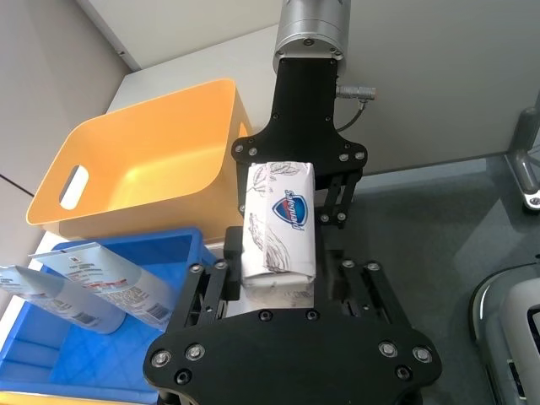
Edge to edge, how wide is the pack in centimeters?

3.2 centimetres.

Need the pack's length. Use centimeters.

6.6 centimetres.

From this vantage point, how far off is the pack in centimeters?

15.0 centimetres.

